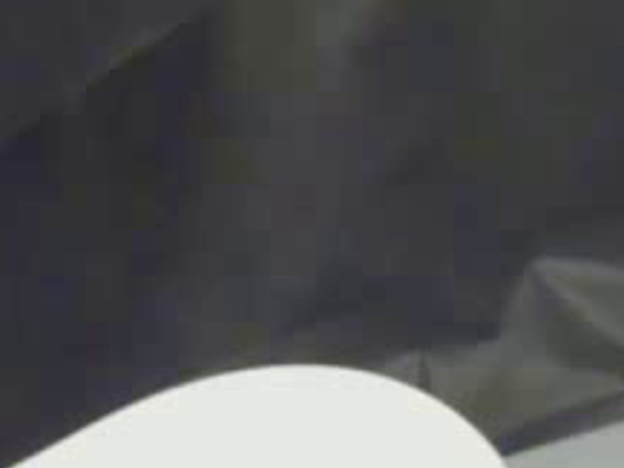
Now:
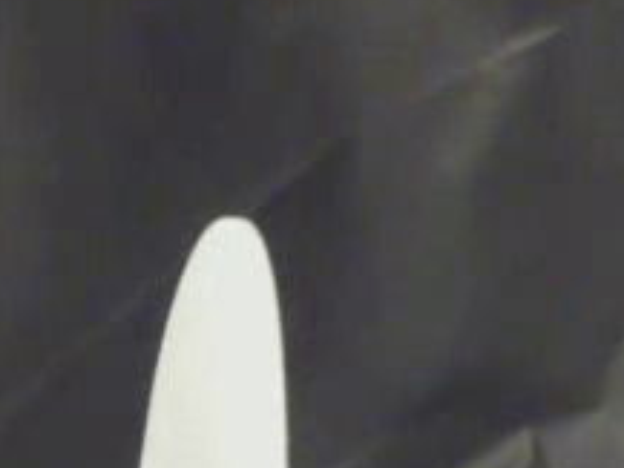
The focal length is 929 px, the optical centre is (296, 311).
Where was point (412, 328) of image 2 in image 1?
[275, 220]
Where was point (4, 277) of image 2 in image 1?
out of view
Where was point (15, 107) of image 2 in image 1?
out of view
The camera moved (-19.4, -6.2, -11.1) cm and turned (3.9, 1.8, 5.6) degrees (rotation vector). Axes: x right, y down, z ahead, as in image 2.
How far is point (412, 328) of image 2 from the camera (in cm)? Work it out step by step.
In image 1: (275, 220)
Lens distortion: too large to triangulate
Estimated depth ≈ 107.9 cm
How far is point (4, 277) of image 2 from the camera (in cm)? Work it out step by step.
In image 1: out of view, so can't triangulate
Estimated depth ≈ 89.5 cm
